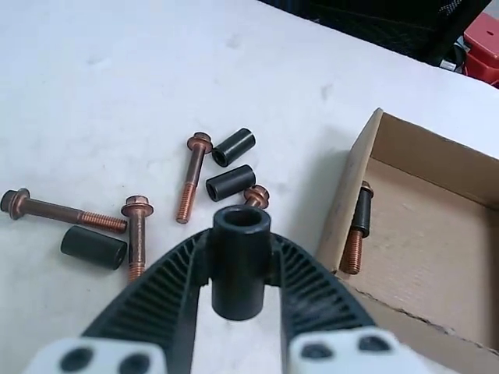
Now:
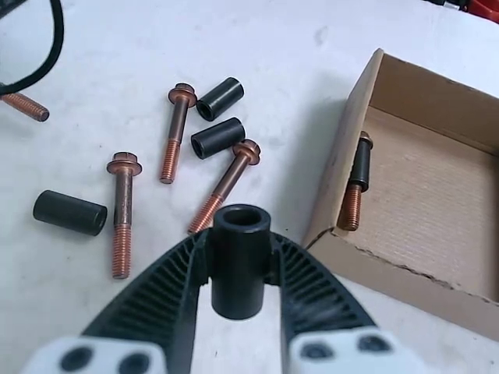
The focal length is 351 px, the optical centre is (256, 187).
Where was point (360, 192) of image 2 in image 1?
[361, 238]
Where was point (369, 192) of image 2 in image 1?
[370, 239]
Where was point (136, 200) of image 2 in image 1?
[154, 238]
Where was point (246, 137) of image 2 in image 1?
[257, 183]
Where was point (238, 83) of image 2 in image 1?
[251, 134]
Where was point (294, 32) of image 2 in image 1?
[302, 88]
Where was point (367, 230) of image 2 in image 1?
[368, 274]
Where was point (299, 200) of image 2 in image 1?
[304, 243]
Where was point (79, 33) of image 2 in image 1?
[109, 85]
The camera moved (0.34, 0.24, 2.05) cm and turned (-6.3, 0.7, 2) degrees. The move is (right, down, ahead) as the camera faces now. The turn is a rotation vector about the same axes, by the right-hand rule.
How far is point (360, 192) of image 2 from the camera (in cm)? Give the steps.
Match in image 1: (361, 238)
Lens distortion: small
With the camera's turn undone = (361, 238) rotated by (6.3, -0.7, -2) degrees = (356, 195)
Parallax in x = 356 - 360 = -4 px, too small to triangulate
Depth ≈ 24.4 cm
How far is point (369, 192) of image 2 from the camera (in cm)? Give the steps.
Match in image 1: (370, 239)
Lens distortion: small
With the camera's turn undone = (370, 239) rotated by (6.3, -0.7, -2) degrees = (365, 196)
Parallax in x = 365 - 369 = -4 px, too small to triangulate
Depth ≈ 25.4 cm
